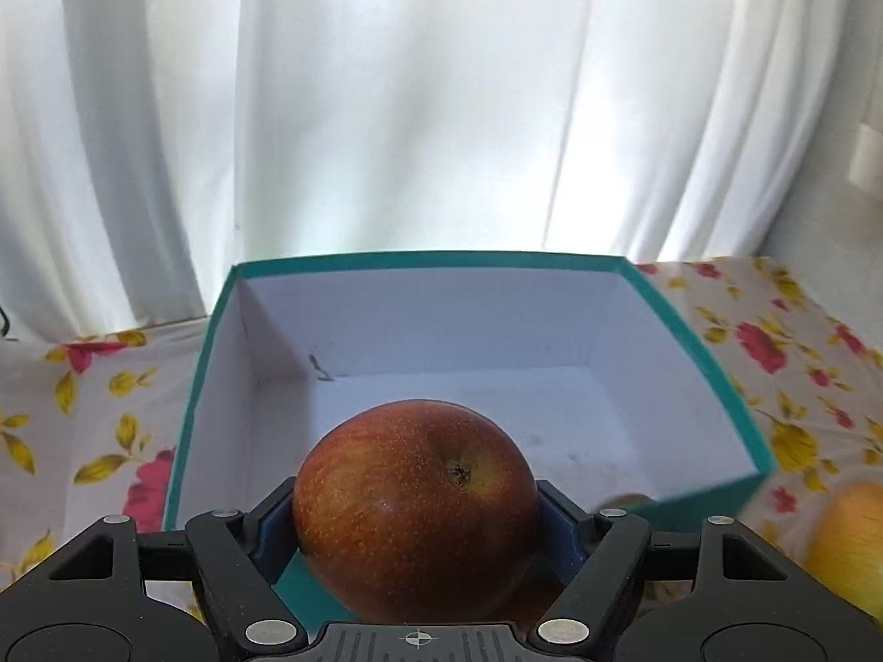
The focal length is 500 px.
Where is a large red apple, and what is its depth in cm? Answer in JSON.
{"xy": [416, 521], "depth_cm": 10.0}
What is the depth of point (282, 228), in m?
0.410
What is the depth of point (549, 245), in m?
0.526
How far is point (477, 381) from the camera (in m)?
0.398
